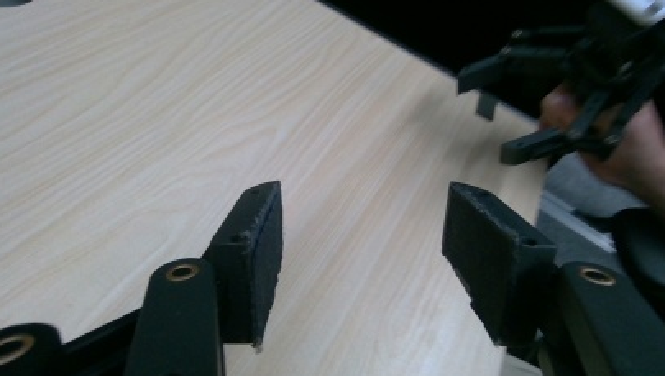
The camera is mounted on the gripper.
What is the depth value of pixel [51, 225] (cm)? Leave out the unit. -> 21.9
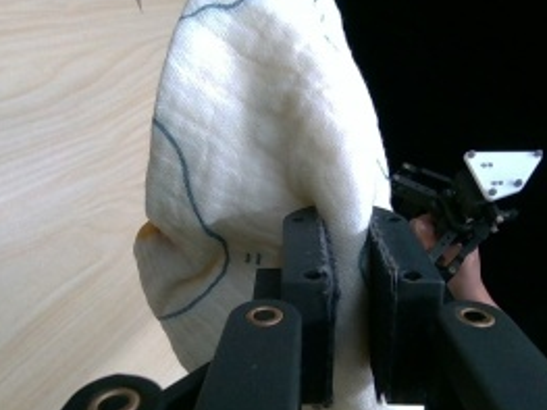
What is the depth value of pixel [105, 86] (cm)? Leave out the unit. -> 38.8
